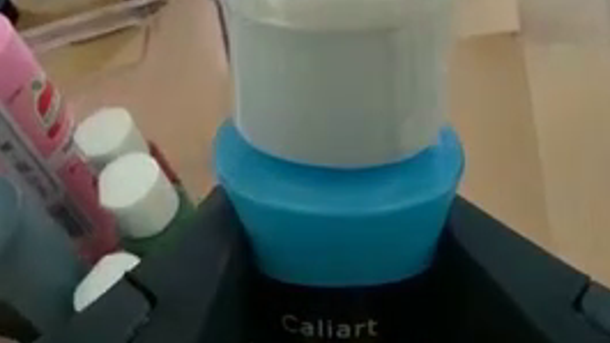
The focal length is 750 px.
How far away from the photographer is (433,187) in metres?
0.09

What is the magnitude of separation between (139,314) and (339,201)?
0.03m

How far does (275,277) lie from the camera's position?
0.300 feet

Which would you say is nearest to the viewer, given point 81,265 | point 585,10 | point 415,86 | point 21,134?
point 415,86

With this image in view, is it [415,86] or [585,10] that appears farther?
[585,10]

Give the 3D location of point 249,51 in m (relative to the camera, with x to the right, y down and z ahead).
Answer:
(-0.006, -0.014, 0.084)

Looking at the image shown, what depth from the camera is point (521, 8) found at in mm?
438

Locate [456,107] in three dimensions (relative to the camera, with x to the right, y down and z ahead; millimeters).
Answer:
(81, -35, 403)

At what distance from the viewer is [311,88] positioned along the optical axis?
82 mm

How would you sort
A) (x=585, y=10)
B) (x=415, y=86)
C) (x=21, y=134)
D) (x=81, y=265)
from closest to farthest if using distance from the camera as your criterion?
(x=415, y=86), (x=81, y=265), (x=21, y=134), (x=585, y=10)

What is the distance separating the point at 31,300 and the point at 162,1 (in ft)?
1.11

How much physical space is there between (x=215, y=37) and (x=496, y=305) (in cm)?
44.1

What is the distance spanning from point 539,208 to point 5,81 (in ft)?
0.81

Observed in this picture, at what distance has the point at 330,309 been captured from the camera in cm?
9.1

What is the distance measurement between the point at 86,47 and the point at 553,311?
50.7cm

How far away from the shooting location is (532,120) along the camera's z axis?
0.39m

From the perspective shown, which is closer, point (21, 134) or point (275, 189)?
point (275, 189)

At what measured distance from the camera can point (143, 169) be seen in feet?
0.94

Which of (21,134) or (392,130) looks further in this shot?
(21,134)

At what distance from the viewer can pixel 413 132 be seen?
86mm

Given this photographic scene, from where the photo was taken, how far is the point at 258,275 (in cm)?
9.3

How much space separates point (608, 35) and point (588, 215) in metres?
0.12

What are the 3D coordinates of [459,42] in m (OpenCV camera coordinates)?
(0.089, -0.075, 0.433)
